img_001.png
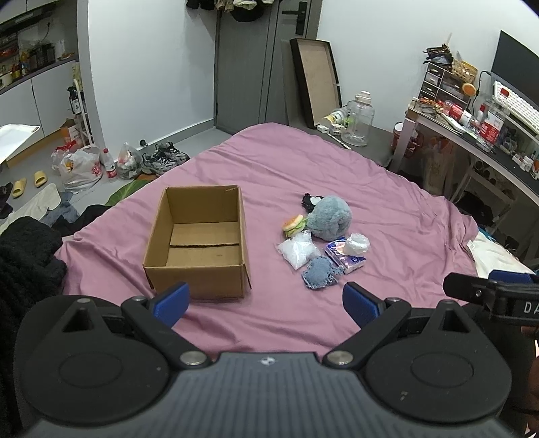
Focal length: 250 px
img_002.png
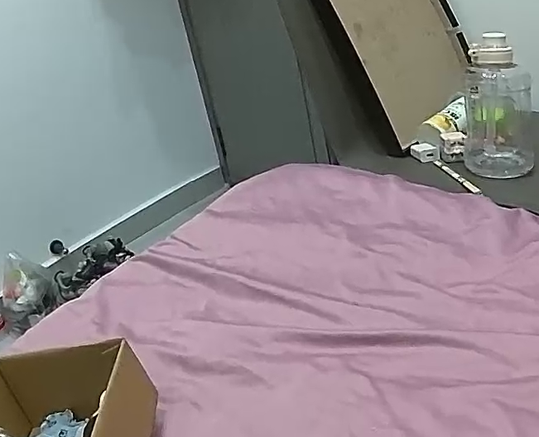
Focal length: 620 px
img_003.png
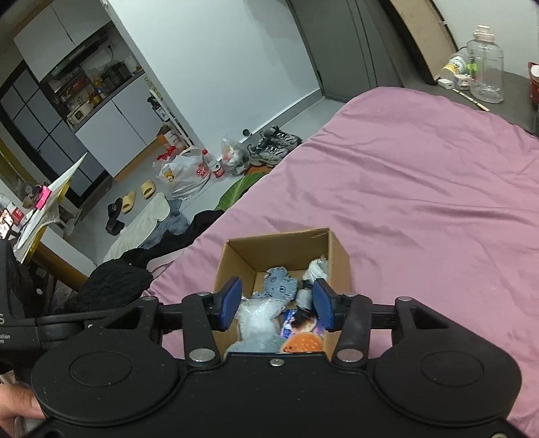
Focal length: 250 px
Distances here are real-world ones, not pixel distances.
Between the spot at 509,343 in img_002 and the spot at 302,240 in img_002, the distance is 32 centimeters.
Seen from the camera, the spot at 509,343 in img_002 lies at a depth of 55 centimeters.
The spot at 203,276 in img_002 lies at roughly 78 centimeters from the camera.
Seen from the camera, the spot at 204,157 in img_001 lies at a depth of 71 centimeters.
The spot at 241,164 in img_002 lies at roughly 205 centimeters from the camera.
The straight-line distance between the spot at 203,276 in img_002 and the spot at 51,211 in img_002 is 109 centimeters.
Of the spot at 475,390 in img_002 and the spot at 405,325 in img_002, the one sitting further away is the spot at 405,325 in img_002.
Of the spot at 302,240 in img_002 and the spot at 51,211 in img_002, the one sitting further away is the spot at 51,211 in img_002.
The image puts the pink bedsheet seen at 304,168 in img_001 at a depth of 70 centimeters.
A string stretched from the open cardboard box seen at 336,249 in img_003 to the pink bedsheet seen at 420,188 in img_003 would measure 21 centimeters.
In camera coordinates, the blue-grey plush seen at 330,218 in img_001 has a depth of 47 centimeters.
